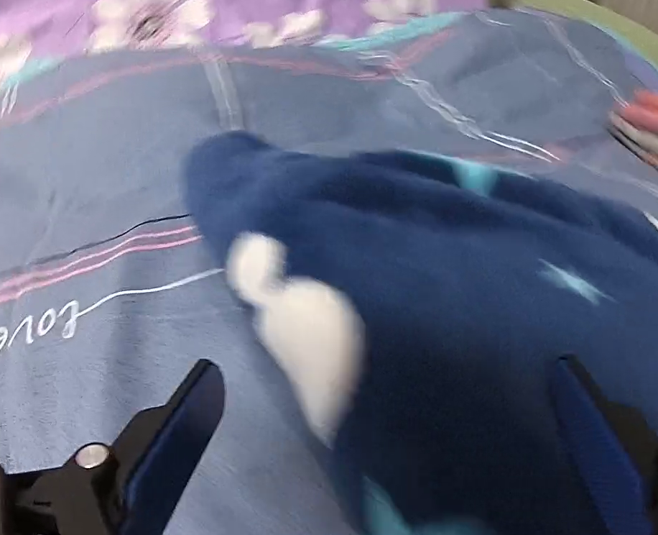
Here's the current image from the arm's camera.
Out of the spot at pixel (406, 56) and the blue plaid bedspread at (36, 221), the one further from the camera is the spot at pixel (406, 56).
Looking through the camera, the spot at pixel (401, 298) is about 14.3 cm away.
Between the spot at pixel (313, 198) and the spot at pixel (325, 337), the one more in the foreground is the spot at pixel (325, 337).
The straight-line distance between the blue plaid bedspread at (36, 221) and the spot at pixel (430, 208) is 35.0 cm.
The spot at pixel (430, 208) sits 17.5 cm from the camera.
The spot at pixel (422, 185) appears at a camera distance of 18.2 cm.
